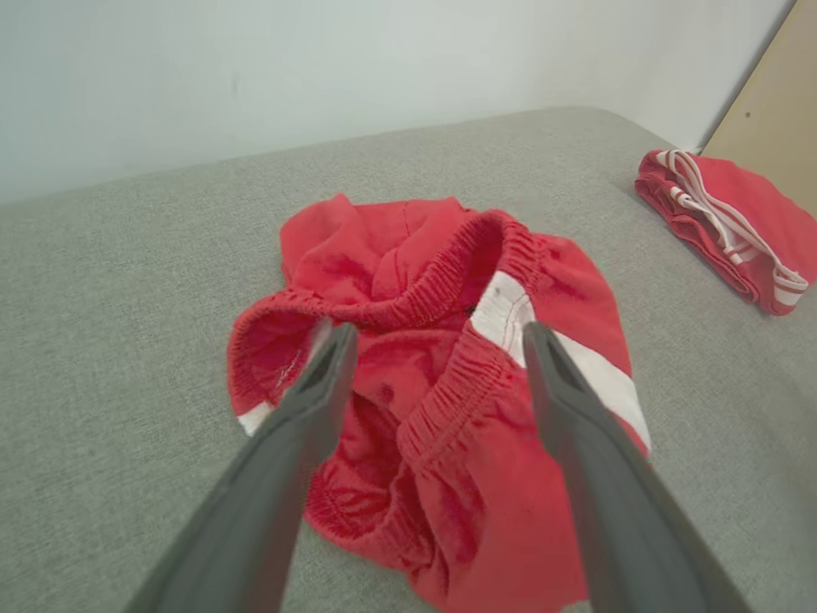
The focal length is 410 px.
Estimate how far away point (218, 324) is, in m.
0.215
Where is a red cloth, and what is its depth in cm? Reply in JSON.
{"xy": [769, 249], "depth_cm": 31.6}
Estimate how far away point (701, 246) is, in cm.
34.0
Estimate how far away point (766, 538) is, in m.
0.210
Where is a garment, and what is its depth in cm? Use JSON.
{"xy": [437, 496], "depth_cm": 13.6}
